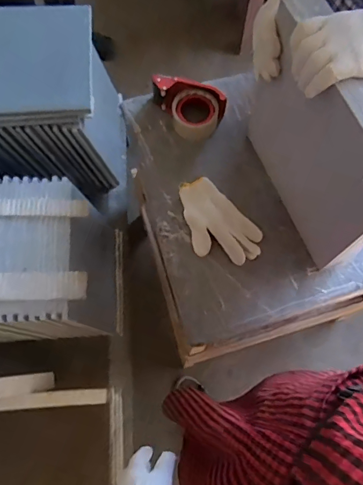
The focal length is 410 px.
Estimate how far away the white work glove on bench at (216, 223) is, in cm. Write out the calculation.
Edges: (180, 186), (254, 259)
True size ≈ 18.6 cm
Size in pixels = √((254 − 180)² + (259 − 186)²) = 104 px
Distance from the camera = focal length × true size ÷ size in pixels = 410 × 18.6 ÷ 104 = 73.3 cm
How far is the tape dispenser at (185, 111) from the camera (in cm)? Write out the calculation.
Edges: (153, 101), (227, 101)
True size ≈ 14.1 cm
Size in pixels = 227 − 153 = 74 px
Distance from the camera = focal length × true size ÷ size in pixels = 410 × 14.1 ÷ 74 = 78.1 cm
